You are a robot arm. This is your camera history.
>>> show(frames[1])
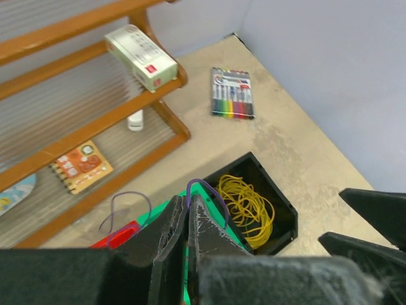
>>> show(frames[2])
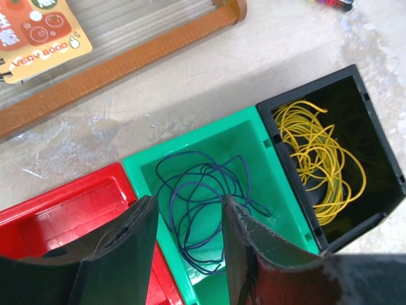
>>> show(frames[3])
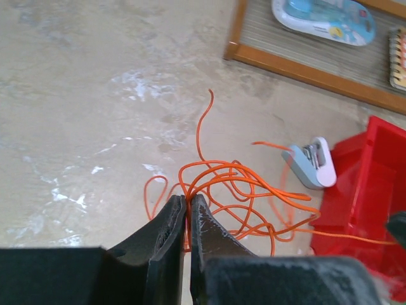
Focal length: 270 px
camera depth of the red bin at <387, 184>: 38 cm
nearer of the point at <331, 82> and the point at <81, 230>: The point at <81, 230>
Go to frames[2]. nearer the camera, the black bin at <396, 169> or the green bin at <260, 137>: The green bin
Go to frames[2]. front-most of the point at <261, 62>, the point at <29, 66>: The point at <29, 66>
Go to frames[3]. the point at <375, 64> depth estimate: 41 cm
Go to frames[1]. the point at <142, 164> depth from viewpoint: 52 cm
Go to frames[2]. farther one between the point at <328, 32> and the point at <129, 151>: The point at <328, 32>
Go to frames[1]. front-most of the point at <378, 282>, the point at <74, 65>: The point at <378, 282>
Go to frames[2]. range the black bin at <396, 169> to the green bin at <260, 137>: 15 cm
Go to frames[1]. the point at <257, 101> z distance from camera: 68 cm
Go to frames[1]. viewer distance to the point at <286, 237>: 50 cm
